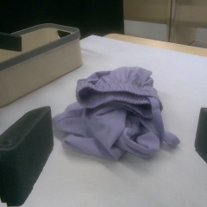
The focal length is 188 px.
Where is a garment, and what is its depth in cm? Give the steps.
Pixel: (118, 109)
Edges: (62, 140), (160, 100)
Span in pixels = √((160 − 62)² + (140 − 100)²) = 106 px
Physical span ≈ 14.7 cm
Depth = focal length × physical span / span in pixels = 188 × 14.7 / 106 = 26.1 cm
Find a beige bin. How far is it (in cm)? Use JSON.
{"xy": [49, 52], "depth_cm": 40.8}
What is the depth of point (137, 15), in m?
1.260
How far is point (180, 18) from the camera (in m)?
1.122
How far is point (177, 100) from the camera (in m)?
0.337
